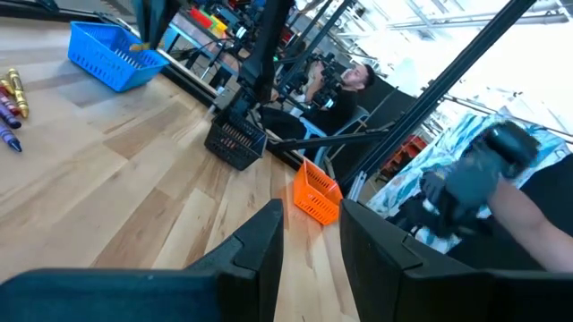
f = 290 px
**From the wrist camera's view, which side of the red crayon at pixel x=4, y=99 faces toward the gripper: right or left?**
Right.

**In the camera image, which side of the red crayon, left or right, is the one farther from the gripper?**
Left.

